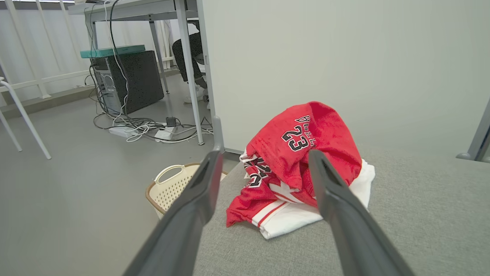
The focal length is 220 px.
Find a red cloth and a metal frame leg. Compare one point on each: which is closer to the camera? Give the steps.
Red cloth: pixel (307, 128), depth ≈ 31.1 cm
Metal frame leg: pixel (39, 140), depth ≈ 112.2 cm
Depths: 31.1 < 112.2
Closer to the camera: red cloth
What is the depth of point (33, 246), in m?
0.730
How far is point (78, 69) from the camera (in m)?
2.433
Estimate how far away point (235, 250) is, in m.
0.257
